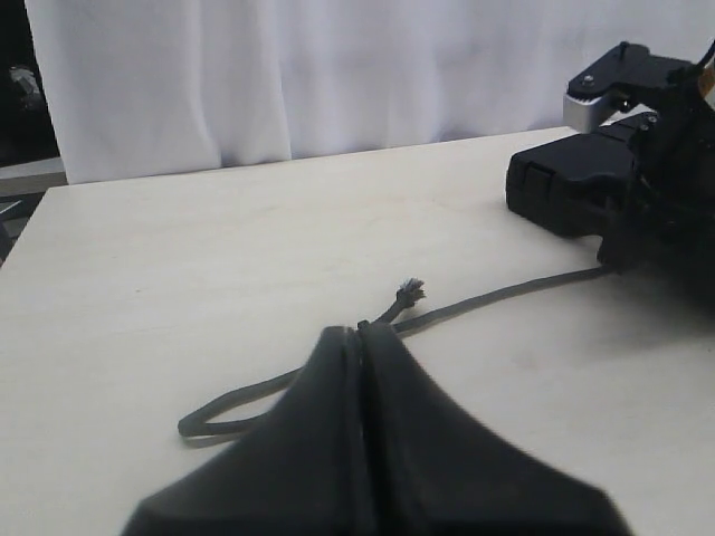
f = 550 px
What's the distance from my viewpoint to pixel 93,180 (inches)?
25 inches
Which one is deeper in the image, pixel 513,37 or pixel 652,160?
pixel 513,37
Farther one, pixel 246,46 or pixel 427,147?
pixel 427,147
